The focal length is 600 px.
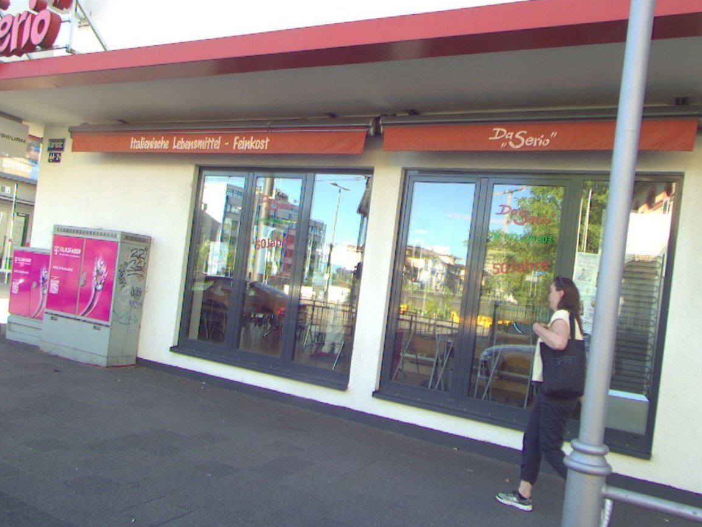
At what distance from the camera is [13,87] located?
7.58 meters

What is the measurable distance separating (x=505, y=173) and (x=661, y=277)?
1696 millimetres

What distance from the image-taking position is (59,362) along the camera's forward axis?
25.8ft

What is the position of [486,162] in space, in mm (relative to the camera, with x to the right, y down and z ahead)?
(1346, -959, 6035)

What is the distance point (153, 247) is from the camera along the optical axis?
8.22 meters

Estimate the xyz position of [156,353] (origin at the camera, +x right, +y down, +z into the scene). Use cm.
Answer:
(-261, 116, 804)

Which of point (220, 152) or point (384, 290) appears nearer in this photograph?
point (384, 290)

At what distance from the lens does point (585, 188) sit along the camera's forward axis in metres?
5.65

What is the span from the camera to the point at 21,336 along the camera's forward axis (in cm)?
894

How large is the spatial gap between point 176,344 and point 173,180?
213 cm

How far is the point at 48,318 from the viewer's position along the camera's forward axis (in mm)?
8366

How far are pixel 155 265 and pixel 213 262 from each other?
0.93m

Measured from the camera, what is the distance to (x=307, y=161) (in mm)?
7147

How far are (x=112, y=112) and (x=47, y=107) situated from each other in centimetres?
108

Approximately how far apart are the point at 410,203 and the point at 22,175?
25238mm

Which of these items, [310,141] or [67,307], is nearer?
[310,141]

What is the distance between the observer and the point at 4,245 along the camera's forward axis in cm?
2650

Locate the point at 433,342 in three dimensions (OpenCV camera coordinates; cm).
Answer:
(93, 86, 679)

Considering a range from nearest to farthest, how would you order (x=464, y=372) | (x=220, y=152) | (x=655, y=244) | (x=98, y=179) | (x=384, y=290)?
(x=655, y=244), (x=464, y=372), (x=384, y=290), (x=220, y=152), (x=98, y=179)

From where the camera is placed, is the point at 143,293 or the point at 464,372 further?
the point at 143,293

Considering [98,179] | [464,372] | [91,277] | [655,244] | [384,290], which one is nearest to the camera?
[655,244]

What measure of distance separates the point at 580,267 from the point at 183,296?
495 cm

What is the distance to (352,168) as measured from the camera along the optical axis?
6.82 m
